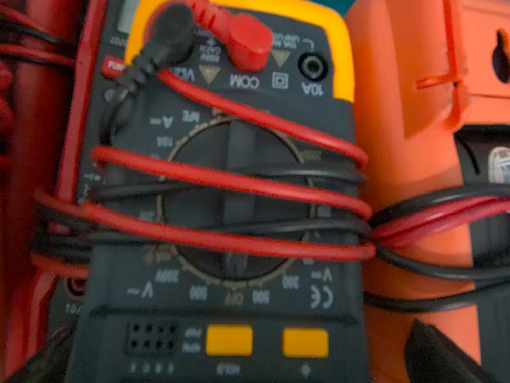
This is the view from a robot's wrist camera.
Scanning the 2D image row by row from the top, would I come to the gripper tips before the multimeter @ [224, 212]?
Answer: no
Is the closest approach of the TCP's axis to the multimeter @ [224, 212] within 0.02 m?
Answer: no
